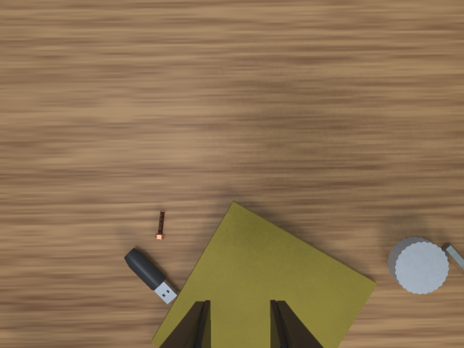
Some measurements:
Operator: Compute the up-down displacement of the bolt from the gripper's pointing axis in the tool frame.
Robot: 13 mm up.
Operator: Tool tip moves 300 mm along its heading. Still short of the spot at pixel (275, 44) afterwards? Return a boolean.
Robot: False
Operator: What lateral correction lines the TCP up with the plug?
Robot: 52 mm to the left.
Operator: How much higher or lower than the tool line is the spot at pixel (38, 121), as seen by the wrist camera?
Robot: 76 mm up.
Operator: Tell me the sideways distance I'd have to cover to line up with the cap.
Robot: 105 mm to the right.
